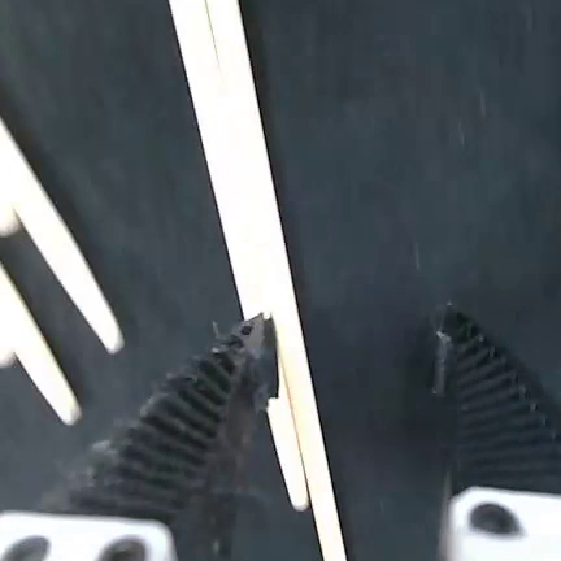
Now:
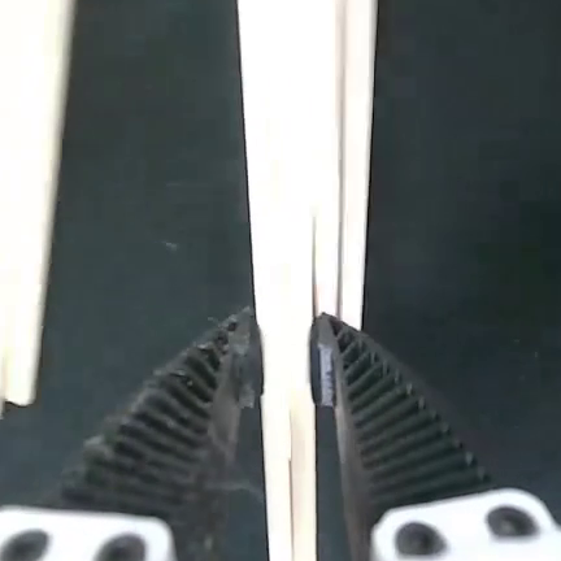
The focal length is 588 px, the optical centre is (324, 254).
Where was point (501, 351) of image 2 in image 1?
[301, 155]
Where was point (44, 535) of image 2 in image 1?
on the gripper
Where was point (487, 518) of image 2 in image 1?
on the gripper
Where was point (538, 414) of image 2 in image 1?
[410, 233]
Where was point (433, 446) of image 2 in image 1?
on the gripper
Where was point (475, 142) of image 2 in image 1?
out of view
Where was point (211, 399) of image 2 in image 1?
on the gripper
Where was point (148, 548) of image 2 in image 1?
on the gripper
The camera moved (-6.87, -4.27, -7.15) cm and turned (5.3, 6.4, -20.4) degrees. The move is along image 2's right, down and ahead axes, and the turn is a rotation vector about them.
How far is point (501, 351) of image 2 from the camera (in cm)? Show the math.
Same point in image 1: (301, 155)
Lens distortion: small
Corrected for the turn = (301, 155) rotated by (-5.3, -6.4, 20.4) degrees = (263, 195)
Disparity in x = 263 - 501 = -238 px
Pixels from centre = 263 - 324 = -61 px
Depth = (focal length * move right - pixels from centre * move ahead) / disparity = (588 * (-6.87) - (-61) * (-7.15)) / (-238) = (-4039.56 - 436.15) / (-238) = -4475.71 / (-238) = 18.8 cm
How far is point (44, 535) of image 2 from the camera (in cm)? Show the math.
Same point in image 1: it moves with the camera, so can't triangulate
Depth: about 7.2 cm
